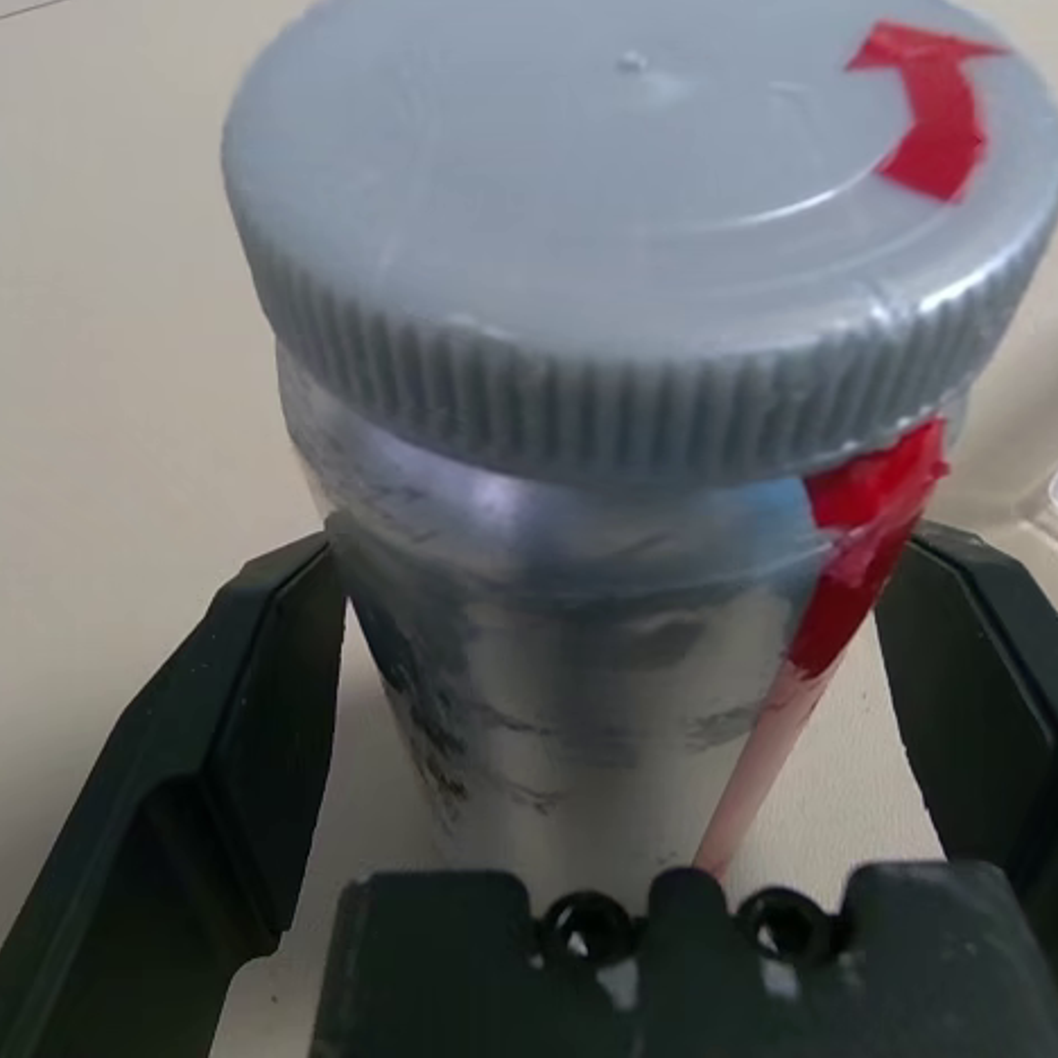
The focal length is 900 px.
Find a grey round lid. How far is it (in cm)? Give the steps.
Location: (647, 227)
Edge pixels: (238, 227), (1050, 227)
Apparent size = 1050 - 238 = 812 px
Real size ~ 4.2 cm
Distance = focal length * real size / apparent size = 900 * 4.2 / 812 = 4.7 cm
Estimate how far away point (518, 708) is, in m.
0.067
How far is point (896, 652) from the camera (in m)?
0.109
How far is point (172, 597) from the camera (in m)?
0.151
